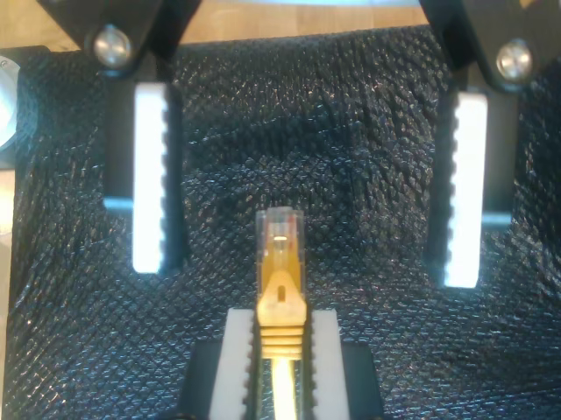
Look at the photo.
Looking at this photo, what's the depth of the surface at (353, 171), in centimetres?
47.6
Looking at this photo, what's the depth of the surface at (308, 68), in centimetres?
49.8
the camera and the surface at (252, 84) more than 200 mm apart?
yes
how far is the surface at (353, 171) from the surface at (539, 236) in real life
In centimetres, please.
16.7
